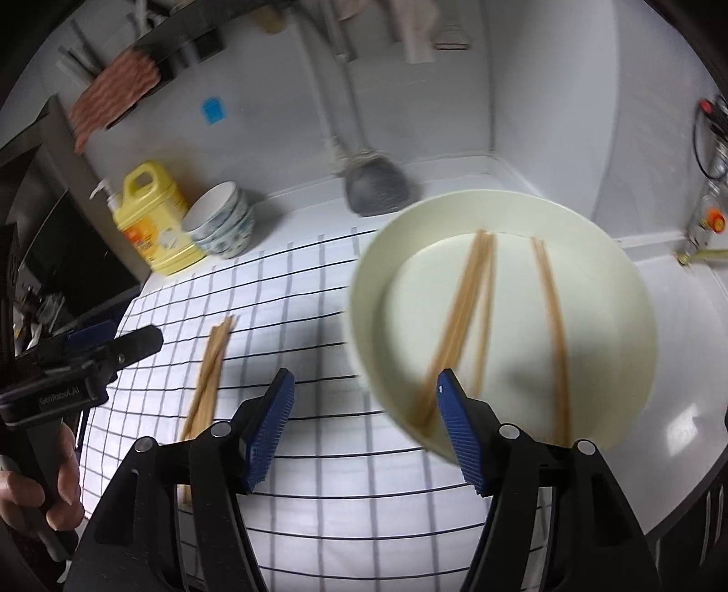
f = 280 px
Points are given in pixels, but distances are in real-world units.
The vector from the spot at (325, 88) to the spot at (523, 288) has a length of 39 cm.
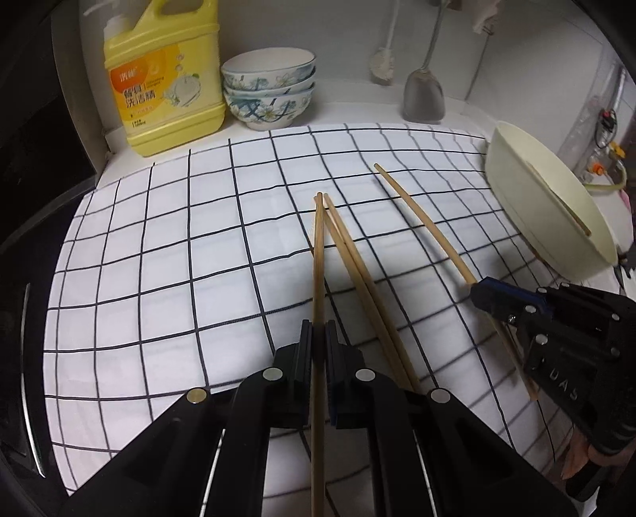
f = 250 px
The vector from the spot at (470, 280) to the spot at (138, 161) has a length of 40 cm.
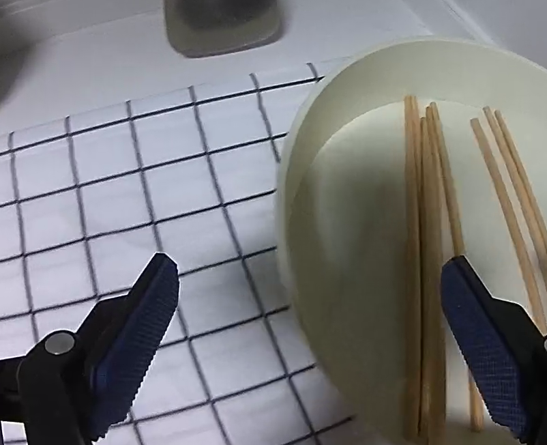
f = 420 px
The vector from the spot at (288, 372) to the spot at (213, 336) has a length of 5 cm.
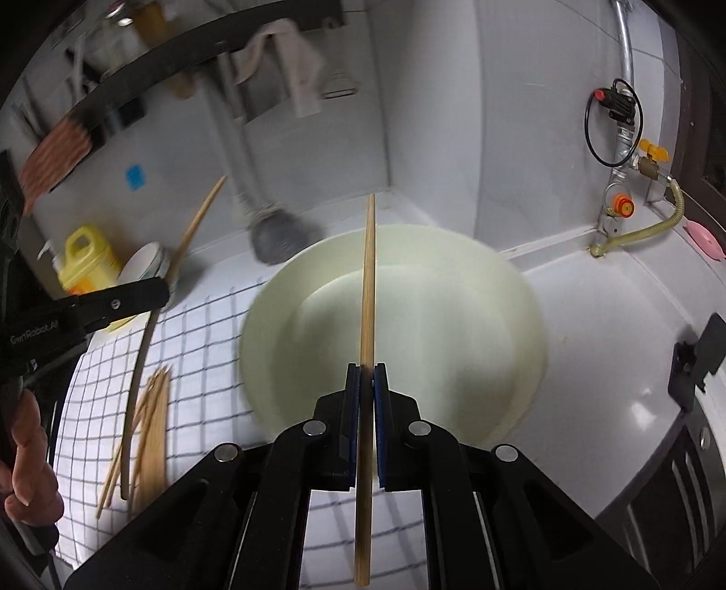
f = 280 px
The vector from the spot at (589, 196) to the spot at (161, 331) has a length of 76 cm.
